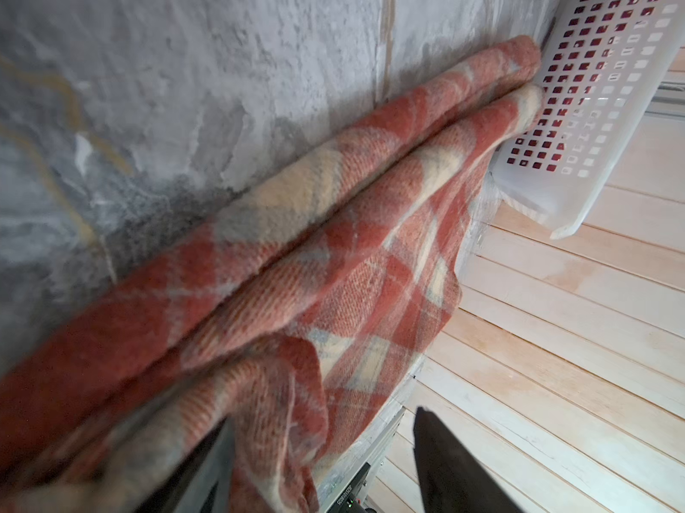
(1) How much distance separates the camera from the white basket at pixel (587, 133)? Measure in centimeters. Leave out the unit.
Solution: 29.8
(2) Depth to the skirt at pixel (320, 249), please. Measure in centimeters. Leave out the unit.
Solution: 9.5
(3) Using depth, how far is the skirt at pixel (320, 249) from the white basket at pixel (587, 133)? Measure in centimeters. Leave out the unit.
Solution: 33.5
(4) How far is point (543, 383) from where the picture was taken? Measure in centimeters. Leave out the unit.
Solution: 61.2
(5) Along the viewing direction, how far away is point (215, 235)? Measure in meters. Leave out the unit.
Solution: 0.075
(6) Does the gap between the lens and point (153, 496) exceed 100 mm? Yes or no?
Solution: No
